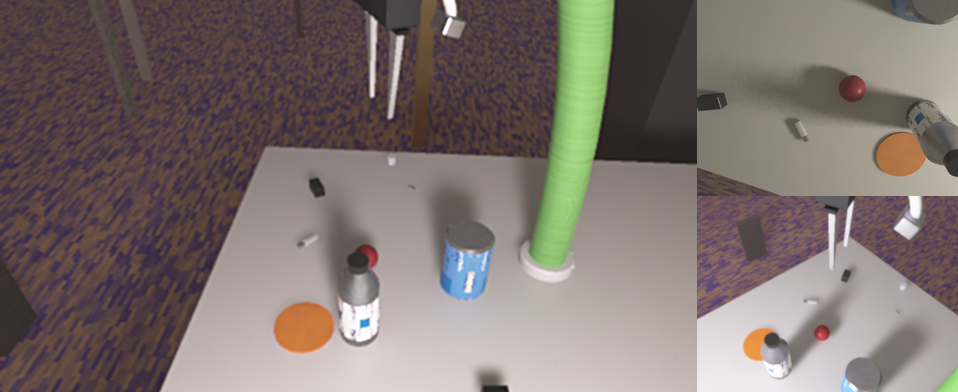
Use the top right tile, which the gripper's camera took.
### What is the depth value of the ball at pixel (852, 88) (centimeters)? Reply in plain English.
Looks like 35.8 cm.

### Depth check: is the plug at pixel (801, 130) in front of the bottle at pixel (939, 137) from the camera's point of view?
nope

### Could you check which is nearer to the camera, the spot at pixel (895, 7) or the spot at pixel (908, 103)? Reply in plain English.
Going with the spot at pixel (895, 7).

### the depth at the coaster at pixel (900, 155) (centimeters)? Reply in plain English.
Around 43.0 cm.

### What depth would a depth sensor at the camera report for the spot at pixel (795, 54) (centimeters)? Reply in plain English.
About 39.1 cm from the camera.

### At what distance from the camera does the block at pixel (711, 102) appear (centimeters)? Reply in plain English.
Close to 40.5 cm.

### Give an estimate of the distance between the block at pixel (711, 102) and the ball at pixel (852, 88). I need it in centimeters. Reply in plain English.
Roughly 22.5 cm in a straight line.

